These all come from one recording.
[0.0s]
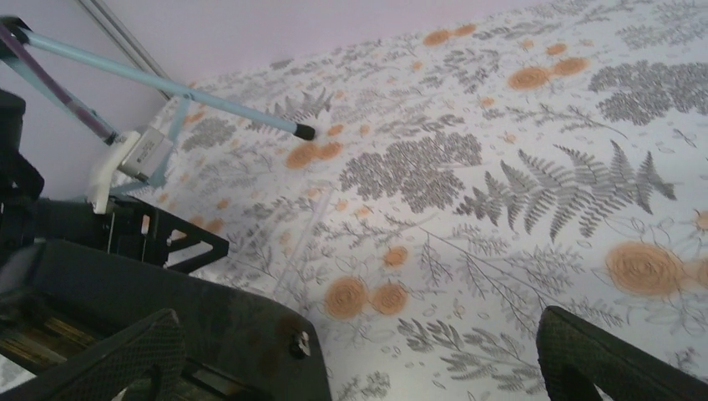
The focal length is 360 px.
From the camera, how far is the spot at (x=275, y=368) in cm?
22.2 centimeters

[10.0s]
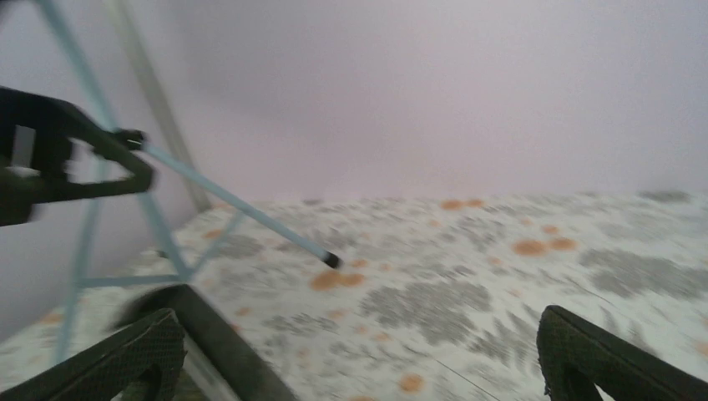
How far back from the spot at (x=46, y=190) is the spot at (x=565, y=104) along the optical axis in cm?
30.5 centimeters

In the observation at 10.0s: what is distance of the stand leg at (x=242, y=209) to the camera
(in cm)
48.6 centimeters

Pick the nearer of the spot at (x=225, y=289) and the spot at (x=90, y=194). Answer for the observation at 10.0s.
The spot at (x=90, y=194)

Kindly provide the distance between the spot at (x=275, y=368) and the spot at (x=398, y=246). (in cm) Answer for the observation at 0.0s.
14.6 centimeters

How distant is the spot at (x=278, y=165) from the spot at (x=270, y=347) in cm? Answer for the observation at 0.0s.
28.6 centimeters

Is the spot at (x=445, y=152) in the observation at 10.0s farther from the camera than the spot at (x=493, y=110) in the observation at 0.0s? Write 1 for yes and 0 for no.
1

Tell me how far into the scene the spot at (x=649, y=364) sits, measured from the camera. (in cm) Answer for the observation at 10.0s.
6.3 centimeters

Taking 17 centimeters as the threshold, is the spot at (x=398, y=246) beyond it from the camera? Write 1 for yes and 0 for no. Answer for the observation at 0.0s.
1

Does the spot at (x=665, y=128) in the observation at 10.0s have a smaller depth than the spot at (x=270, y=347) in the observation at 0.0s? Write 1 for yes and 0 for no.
0

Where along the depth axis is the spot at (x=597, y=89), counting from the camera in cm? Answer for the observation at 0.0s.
34.2 centimeters

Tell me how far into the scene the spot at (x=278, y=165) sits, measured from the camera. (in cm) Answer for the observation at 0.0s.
47.1 centimeters

